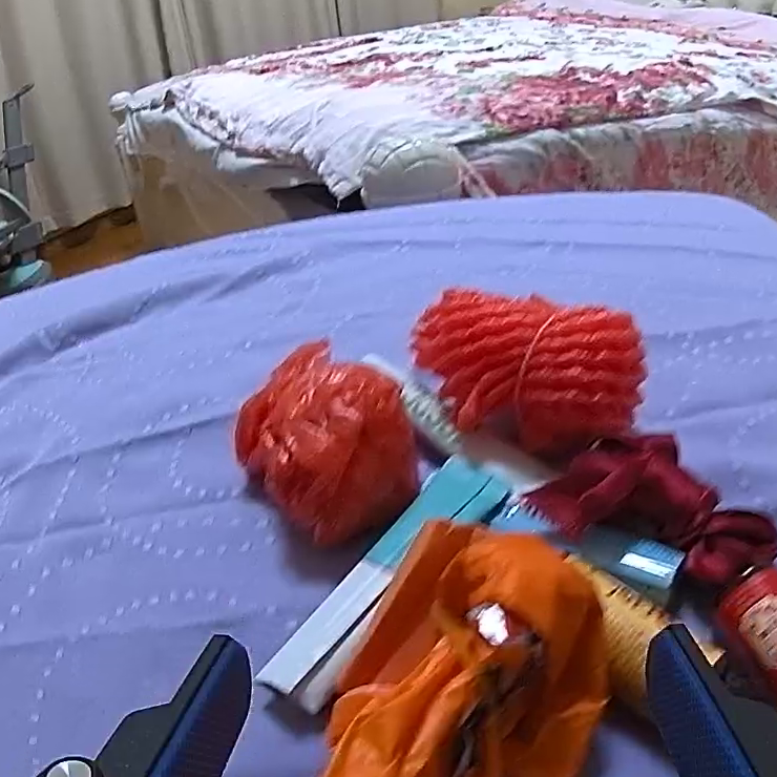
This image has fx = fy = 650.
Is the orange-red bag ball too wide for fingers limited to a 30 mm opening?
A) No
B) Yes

B) Yes

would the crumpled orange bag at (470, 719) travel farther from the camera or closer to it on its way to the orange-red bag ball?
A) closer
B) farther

B) farther

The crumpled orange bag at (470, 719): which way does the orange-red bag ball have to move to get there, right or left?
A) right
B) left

A) right

